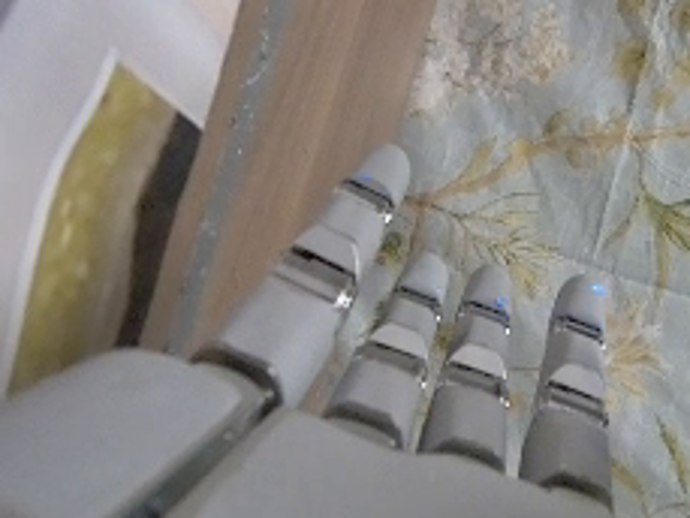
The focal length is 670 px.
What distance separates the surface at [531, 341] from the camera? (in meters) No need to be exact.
Looks like 0.51 meters.
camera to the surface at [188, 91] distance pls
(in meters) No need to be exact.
The camera is 0.20 meters from the surface at [188, 91].
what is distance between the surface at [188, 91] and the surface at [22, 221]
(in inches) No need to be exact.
2 inches or so.
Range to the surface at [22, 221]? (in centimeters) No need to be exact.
The depth is 16 centimeters.
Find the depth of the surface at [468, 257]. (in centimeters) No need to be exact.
The surface at [468, 257] sits about 52 centimeters away.
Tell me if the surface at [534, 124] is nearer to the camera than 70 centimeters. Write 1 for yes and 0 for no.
1
